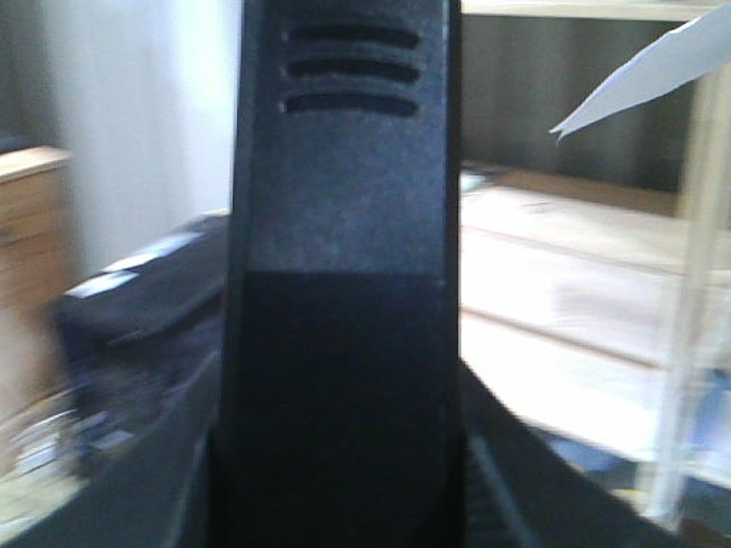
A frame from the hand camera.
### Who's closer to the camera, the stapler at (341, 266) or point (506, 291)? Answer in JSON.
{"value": "stapler at (341, 266)"}

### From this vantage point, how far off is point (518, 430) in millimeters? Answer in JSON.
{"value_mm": 97}

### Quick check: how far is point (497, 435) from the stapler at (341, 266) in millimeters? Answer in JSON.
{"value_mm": 30}

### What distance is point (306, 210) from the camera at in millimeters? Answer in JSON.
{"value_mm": 94}

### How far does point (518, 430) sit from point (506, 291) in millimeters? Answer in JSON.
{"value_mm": 993}

